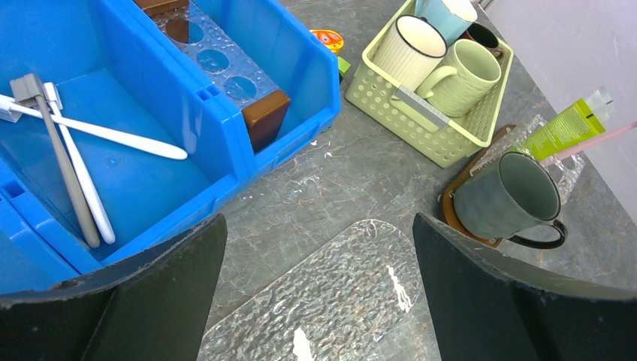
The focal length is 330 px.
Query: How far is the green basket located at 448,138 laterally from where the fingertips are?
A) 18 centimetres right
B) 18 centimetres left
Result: A
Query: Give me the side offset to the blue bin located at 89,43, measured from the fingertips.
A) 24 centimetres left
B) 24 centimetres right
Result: A
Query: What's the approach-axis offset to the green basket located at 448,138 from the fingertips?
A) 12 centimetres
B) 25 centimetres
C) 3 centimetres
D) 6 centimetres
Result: B
